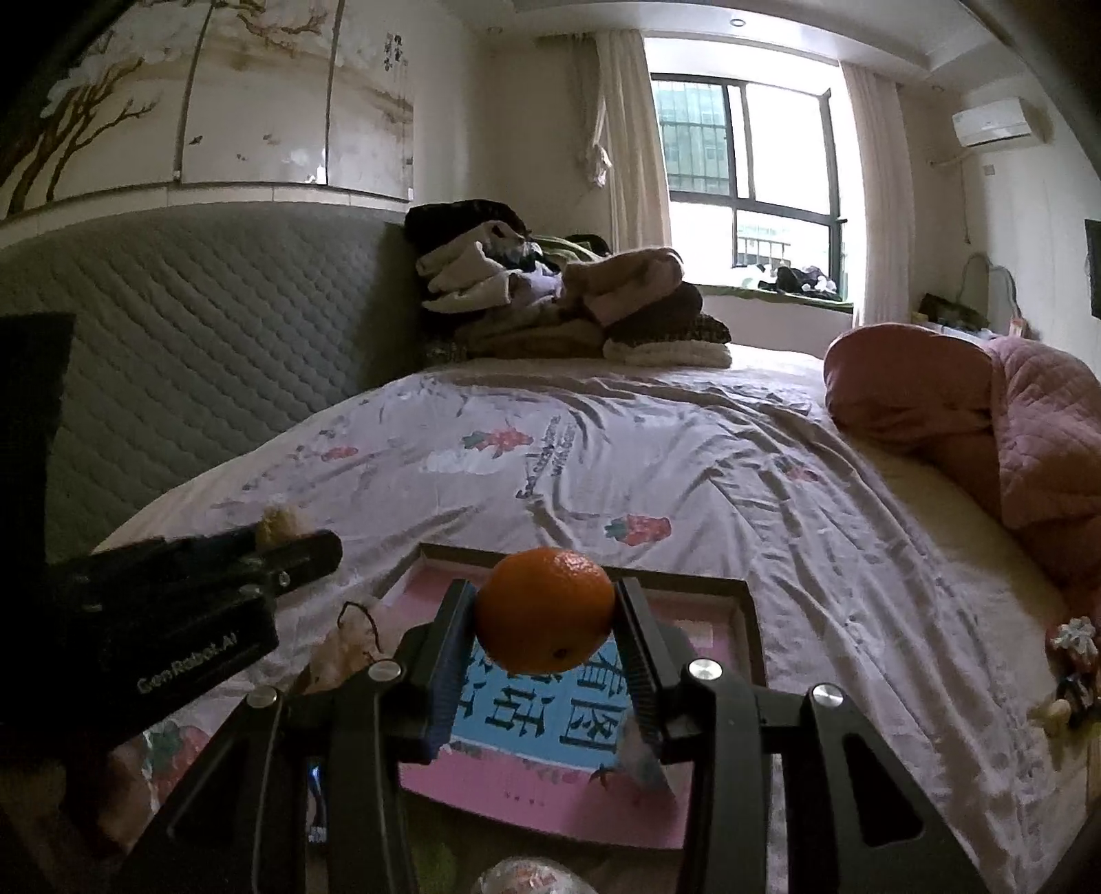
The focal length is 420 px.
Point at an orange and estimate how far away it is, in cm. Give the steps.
Pixel: (544, 606)
Endpoints: (474, 611), (613, 611)
Span in pixels = 613 − 474 = 139 px
Actual span ≈ 3.6 cm
Distance from the camera = focal length × actual span / span in pixels = 420 × 3.6 / 139 = 10.9 cm
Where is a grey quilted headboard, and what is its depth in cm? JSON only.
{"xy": [223, 324], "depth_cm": 63.4}
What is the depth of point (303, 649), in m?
0.294
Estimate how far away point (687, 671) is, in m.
0.074
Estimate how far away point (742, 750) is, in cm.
5.2
